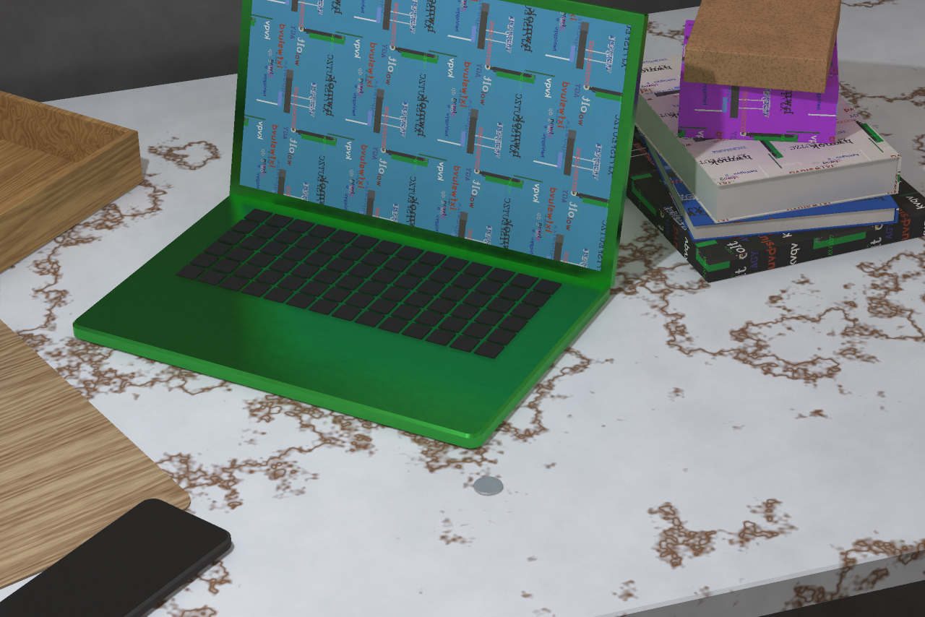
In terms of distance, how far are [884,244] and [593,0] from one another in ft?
1.616

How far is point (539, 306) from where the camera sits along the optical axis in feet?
5.185

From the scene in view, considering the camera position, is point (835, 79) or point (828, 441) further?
point (835, 79)

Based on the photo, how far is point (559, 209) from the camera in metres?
1.607

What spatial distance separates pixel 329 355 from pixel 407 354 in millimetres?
54

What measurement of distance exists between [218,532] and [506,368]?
255mm

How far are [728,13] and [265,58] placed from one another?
14.09 inches

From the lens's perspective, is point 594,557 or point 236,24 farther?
point 236,24

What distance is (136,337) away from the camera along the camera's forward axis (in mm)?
1553

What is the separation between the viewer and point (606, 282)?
160.5 cm

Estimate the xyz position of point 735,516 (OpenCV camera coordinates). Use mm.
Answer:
(172, 131, 1384)

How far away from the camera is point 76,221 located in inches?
67.51

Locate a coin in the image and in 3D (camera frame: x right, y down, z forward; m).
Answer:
[488,485], at (0.016, 0.114, 1.413)

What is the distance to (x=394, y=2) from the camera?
5.335 ft

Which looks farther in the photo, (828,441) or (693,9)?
(693,9)

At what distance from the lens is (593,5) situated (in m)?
1.557

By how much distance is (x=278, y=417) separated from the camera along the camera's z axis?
1486 mm

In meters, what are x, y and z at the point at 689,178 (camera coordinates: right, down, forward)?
(0.173, -0.099, 1.677)
